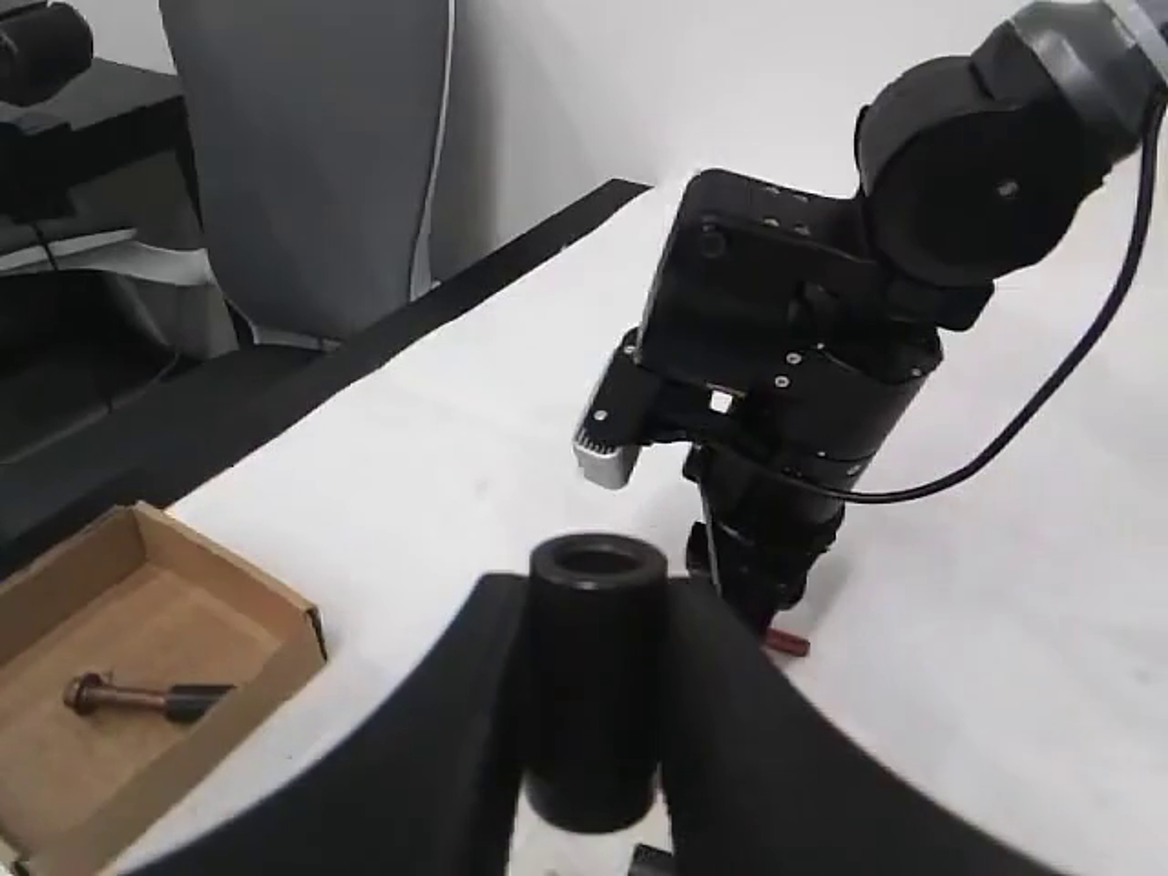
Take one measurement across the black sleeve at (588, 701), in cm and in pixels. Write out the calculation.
Actual size ≈ 3.7 cm
Edge pixels: (580, 832), (599, 533)
Apparent size = √((599 − 580)² + (832 − 533)²) = 300 px
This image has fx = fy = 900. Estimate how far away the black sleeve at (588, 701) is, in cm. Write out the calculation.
Distance from the camera = focal length × actual size / apparent size = 900 × 3.7 / 300 = 11.1 cm
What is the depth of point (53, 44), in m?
0.932
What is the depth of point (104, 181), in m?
1.278
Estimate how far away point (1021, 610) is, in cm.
45.3
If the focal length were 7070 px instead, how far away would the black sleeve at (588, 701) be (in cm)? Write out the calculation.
Distance from the camera = focal length × actual size / apparent size = 7070 × 3.7 / 300 = 87.2 cm
